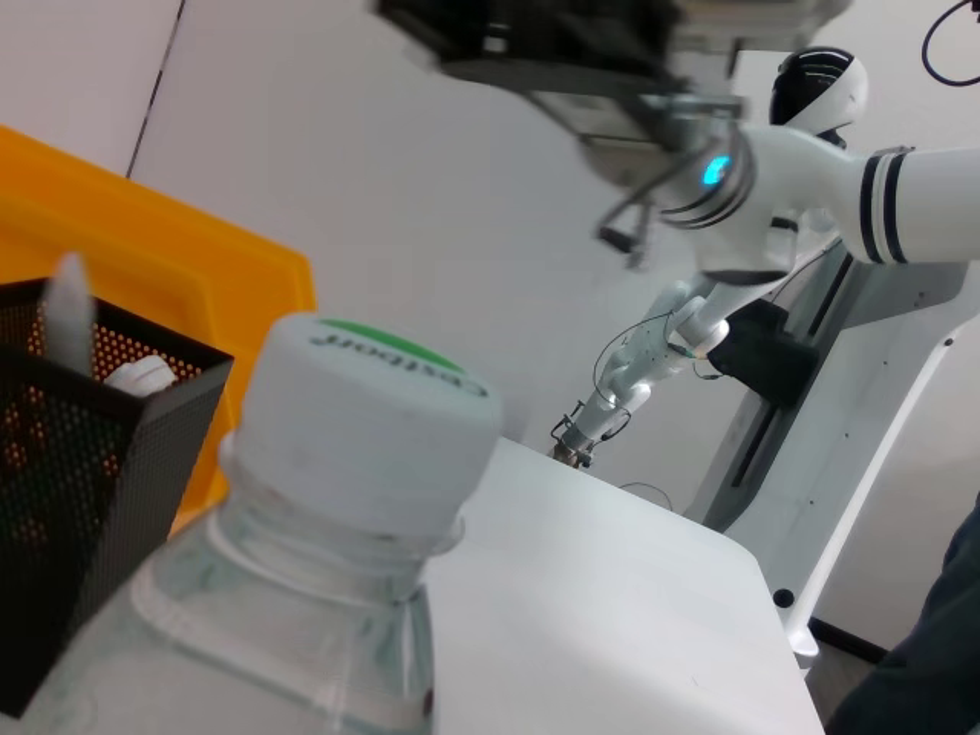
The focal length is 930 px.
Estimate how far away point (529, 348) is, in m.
0.800
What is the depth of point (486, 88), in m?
0.763
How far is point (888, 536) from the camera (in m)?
2.599
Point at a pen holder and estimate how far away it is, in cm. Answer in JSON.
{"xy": [97, 458], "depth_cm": 26.0}
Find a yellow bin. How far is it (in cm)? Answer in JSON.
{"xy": [49, 192], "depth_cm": 48.7}
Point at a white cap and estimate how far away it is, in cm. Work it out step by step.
Location: (365, 427)
Opposite edges: (250, 382), (479, 474)
Size in pixels = √((479 − 250)² + (474 − 382)²) = 247 px
Actual size ≈ 2.9 cm
Depth = focal length × actual size / size in pixels = 930 × 2.9 / 247 = 10.9 cm
